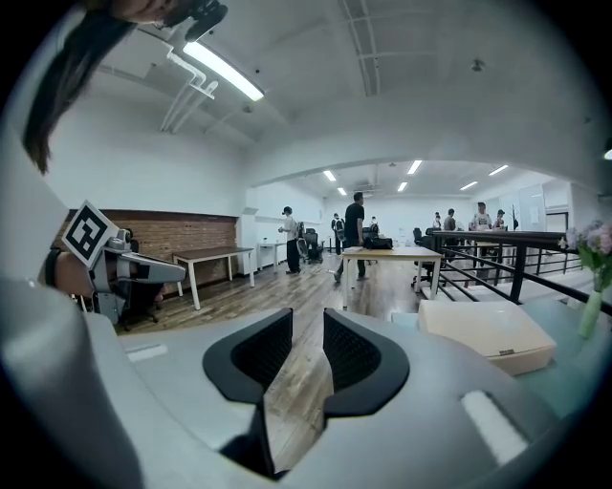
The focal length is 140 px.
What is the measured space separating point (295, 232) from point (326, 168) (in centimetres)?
155.8

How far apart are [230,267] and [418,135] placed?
13.696 feet

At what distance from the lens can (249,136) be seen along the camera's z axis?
8.413ft

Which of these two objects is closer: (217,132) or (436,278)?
(436,278)

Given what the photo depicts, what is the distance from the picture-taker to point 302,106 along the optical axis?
215.7cm

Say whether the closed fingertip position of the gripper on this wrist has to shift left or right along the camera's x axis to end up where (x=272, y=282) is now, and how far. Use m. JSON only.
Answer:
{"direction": "left", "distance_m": 0.681}

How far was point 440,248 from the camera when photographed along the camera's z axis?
4.945 feet

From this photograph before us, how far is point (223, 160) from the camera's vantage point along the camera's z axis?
8.523 feet

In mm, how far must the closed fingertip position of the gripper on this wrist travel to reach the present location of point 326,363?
1246

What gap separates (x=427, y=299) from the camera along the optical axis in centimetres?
156.4

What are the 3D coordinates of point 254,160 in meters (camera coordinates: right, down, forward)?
(-1.144, -1.744, 2.901)

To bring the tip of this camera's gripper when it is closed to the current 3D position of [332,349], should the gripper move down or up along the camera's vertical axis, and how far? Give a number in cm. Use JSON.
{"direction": "down", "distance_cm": 2.5}

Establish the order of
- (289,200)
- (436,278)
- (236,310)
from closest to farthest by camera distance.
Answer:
(436,278), (236,310), (289,200)

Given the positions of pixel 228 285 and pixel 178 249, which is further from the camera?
pixel 228 285

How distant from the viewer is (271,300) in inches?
80.64

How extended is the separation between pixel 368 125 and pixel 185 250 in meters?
3.77

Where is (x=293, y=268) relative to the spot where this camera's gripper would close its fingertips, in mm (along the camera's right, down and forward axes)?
(-303, 677, 3307)

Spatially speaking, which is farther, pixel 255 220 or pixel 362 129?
pixel 255 220

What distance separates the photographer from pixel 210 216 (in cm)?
256.3

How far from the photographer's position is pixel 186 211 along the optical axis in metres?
2.08

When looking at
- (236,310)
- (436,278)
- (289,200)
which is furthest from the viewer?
(289,200)

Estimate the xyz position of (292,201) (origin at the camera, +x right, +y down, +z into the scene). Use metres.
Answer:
(-0.453, -1.235, 4.615)

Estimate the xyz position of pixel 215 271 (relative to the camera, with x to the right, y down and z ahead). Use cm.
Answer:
(-183.2, 67.3, 260.7)

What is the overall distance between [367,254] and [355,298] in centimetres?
79.8

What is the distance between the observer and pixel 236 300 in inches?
78.58

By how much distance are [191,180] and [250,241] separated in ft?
5.82

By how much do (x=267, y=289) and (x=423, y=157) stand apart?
332.7 centimetres
